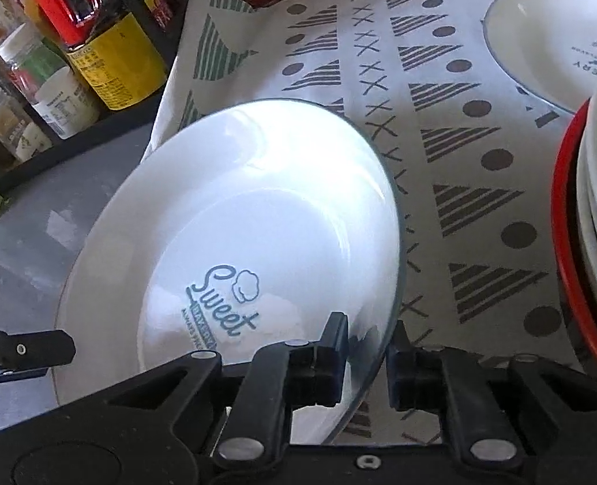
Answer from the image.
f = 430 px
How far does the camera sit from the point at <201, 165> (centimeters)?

22.7

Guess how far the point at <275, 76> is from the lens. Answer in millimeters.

338

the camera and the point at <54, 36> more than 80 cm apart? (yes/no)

no

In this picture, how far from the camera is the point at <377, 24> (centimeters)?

32.7

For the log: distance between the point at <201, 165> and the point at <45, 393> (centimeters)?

22.3

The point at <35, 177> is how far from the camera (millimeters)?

437

